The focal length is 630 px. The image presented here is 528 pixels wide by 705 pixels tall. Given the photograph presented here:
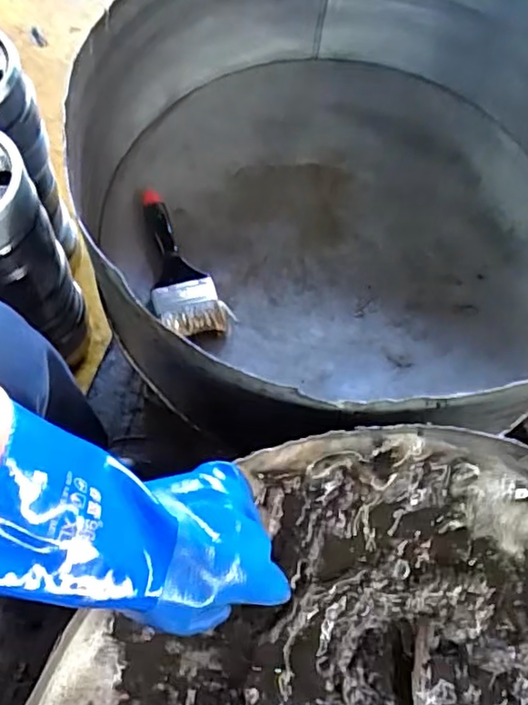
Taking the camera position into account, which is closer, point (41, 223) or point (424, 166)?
point (41, 223)

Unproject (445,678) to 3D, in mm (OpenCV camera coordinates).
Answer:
(141, 255, 470)

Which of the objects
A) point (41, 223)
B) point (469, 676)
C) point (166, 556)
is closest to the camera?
point (166, 556)

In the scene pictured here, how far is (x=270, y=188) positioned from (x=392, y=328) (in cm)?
23.9

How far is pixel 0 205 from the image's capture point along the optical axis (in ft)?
1.82

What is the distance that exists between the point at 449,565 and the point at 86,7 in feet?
3.45

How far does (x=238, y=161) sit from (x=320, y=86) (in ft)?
0.51

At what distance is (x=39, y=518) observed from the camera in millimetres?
321

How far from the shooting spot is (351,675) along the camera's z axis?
470 millimetres

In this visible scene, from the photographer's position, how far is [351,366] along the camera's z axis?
2.305 ft

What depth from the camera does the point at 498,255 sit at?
0.76 metres

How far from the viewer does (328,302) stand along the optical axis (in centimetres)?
73.9

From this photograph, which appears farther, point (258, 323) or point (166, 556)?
point (258, 323)

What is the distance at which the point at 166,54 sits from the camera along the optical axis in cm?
77.2

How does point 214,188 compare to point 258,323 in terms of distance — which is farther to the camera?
point 214,188

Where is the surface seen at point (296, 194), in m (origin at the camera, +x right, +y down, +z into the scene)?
(0.038, -0.190, 0.805)

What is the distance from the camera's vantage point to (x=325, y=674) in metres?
0.47

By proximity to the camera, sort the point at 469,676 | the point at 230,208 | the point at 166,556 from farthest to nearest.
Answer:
the point at 230,208 > the point at 469,676 > the point at 166,556

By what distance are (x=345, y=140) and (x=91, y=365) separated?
1.484 feet

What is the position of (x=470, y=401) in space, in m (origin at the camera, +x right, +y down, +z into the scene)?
(0.162, 0.042, 0.502)

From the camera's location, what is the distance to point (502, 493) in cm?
51.5

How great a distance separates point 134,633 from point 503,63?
73.2 cm

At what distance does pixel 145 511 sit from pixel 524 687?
325 mm
